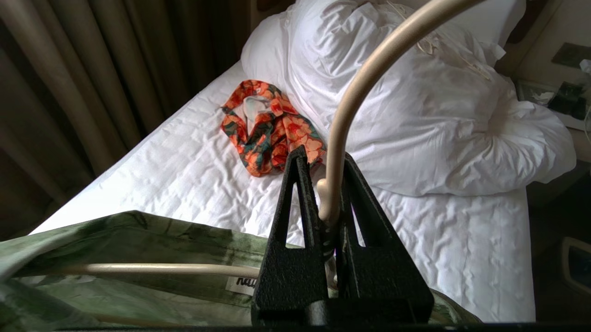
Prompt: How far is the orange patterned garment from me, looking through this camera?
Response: about 0.87 m

